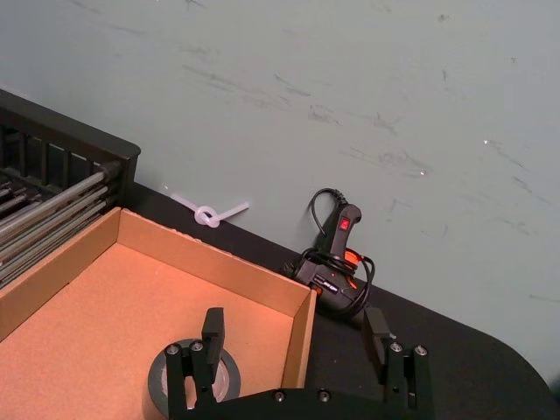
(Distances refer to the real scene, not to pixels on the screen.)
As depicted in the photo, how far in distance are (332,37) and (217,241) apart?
23.9cm

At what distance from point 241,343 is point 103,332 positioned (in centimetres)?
10.5

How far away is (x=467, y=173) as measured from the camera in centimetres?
33.9

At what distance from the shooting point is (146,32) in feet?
1.149

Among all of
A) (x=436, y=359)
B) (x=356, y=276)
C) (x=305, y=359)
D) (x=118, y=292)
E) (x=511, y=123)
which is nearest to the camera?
(x=305, y=359)

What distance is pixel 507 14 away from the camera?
278 millimetres

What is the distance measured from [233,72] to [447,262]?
311 millimetres

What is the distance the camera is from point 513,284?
15.04 inches

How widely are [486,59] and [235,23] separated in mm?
228

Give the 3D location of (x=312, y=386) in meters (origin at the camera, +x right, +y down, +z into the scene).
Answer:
(0.025, 0.139, 0.277)

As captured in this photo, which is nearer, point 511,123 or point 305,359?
point 305,359

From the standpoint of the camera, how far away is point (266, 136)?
0.368 metres

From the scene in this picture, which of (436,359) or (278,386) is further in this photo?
(436,359)

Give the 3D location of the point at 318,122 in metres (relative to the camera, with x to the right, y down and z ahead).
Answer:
(0.037, -0.094, 0.348)

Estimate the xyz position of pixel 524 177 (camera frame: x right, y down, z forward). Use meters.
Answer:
(0.234, -0.037, 0.329)

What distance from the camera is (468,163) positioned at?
33.5 cm

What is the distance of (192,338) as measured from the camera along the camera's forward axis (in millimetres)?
274

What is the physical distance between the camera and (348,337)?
33.5cm

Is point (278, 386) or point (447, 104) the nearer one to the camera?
point (278, 386)

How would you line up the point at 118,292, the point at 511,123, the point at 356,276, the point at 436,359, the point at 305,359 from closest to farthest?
the point at 305,359 < the point at 118,292 < the point at 511,123 < the point at 436,359 < the point at 356,276

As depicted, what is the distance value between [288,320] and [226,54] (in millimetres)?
267

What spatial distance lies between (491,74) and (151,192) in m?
0.379

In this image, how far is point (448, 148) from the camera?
13.09 inches
